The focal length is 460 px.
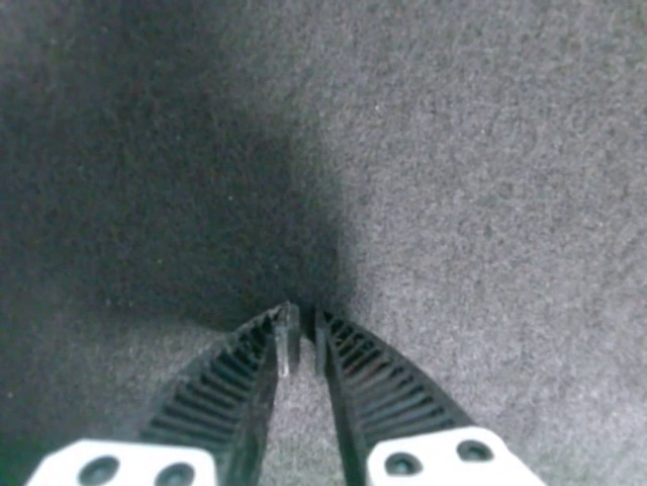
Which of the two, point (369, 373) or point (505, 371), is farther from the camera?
point (505, 371)

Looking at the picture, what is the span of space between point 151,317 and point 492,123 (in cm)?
11.2

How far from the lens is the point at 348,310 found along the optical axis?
13.2 centimetres

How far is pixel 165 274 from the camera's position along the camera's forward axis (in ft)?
0.449

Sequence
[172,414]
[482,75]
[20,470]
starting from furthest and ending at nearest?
[20,470] > [482,75] > [172,414]

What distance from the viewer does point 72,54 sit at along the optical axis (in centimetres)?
12.9

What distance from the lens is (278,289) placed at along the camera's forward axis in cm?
13.3

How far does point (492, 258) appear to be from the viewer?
5.03 inches

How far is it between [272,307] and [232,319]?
14 millimetres

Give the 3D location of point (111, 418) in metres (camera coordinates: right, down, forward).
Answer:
(-0.065, 0.057, 0.144)

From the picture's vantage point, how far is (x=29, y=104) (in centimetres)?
13.3

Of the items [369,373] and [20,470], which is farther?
[20,470]

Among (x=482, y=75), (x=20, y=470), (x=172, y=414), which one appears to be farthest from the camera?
(x=20, y=470)

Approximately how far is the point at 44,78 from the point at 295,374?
0.369 ft

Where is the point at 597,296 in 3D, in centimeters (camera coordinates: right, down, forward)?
(7.8, 1.7, 12.8)

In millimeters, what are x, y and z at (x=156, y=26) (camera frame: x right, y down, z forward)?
(-44, -57, 126)

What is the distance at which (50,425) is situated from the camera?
0.146m

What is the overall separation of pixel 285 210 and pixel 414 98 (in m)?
0.046

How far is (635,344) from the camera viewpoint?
0.130 meters

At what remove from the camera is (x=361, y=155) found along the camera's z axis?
0.410 feet

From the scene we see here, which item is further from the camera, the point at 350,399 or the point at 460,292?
the point at 460,292

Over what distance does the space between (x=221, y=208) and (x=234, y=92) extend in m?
0.032

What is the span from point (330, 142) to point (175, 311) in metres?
0.068
